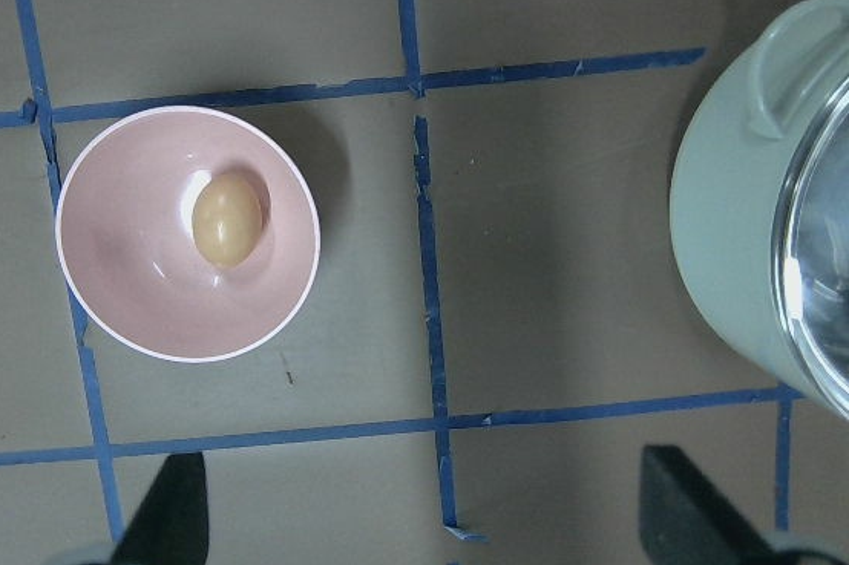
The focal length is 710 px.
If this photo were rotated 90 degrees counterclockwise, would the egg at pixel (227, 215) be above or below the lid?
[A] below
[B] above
A
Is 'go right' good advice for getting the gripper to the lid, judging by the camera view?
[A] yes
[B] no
A
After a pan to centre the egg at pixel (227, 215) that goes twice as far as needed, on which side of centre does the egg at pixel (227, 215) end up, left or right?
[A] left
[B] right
B
